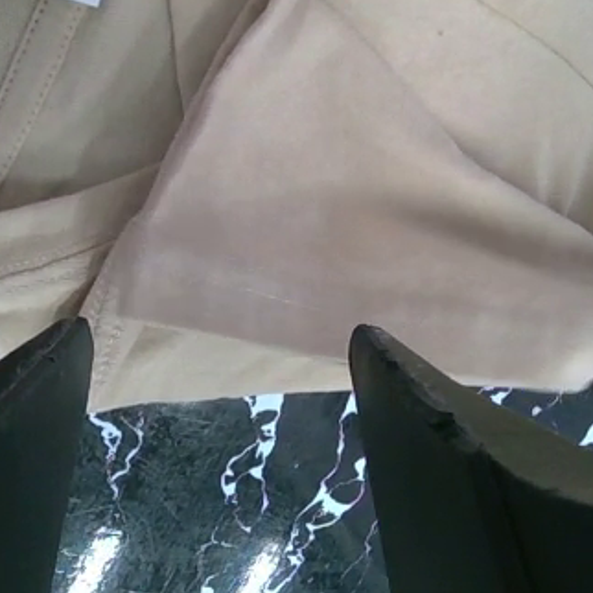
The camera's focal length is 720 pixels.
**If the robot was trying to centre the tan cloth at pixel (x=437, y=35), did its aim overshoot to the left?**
yes

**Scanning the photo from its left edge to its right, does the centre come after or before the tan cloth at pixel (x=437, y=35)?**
before

